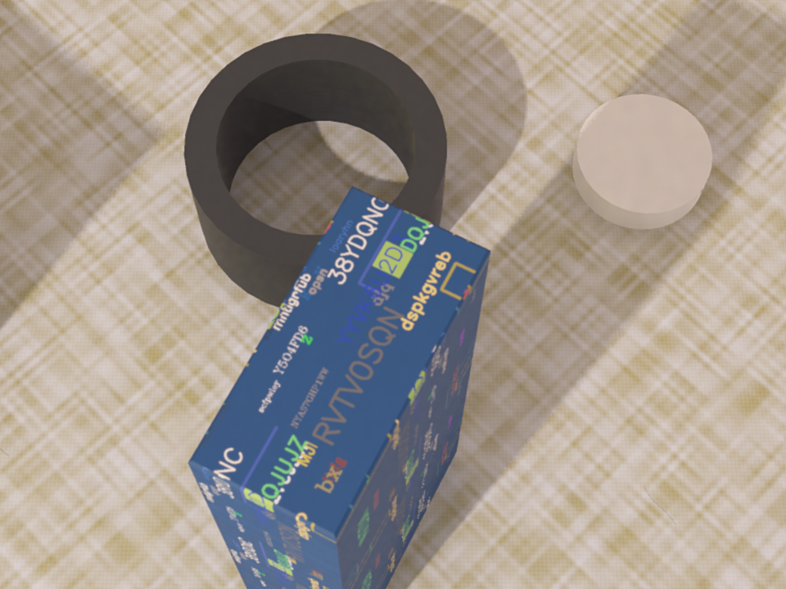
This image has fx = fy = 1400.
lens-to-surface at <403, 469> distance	0.40 m
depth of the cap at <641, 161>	0.57 m
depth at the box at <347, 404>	0.35 m
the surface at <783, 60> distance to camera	0.60 m
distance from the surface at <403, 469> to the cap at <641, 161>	0.22 m
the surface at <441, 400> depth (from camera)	0.41 m
